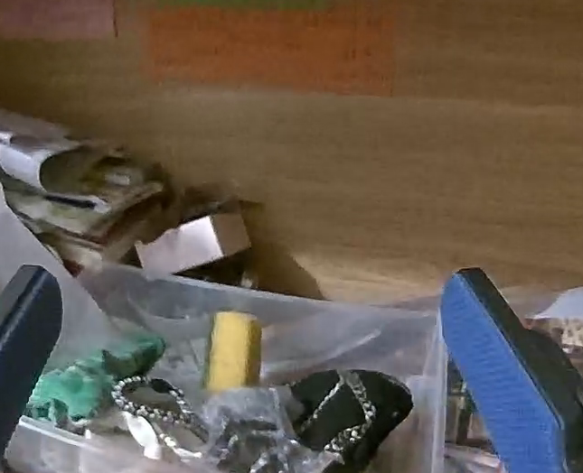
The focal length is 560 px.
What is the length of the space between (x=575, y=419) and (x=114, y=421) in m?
0.262

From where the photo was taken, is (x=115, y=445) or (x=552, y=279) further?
(x=552, y=279)

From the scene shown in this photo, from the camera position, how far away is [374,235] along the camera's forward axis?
46.1cm

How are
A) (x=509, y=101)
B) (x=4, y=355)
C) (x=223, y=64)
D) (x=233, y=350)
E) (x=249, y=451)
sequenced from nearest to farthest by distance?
1. (x=4, y=355)
2. (x=249, y=451)
3. (x=233, y=350)
4. (x=509, y=101)
5. (x=223, y=64)

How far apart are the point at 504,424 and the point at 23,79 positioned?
53.0 cm

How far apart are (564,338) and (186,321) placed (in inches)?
12.71

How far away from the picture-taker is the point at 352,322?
37.7 cm

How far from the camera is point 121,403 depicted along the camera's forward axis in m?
0.294

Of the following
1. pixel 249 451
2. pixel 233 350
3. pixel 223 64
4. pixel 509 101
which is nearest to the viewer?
pixel 249 451

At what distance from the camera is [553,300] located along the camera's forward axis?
441 mm

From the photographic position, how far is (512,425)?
0.087 m

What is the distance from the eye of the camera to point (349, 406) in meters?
0.289

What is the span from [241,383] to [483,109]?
0.257m

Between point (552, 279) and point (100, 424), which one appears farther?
point (552, 279)

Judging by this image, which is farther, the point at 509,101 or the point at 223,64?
the point at 223,64

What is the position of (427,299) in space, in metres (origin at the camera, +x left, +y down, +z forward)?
(-0.116, 0.056, 0.472)

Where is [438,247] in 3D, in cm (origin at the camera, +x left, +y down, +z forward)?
(-12.1, 1.2, 45.1)

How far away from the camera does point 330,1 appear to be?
15.08 inches

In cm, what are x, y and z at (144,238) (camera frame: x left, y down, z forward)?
(12.0, 0.4, 44.6)

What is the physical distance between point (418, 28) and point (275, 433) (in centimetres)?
28.7

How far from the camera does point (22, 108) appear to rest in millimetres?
502

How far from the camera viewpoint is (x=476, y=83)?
1.257ft

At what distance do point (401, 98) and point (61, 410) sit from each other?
31.4cm
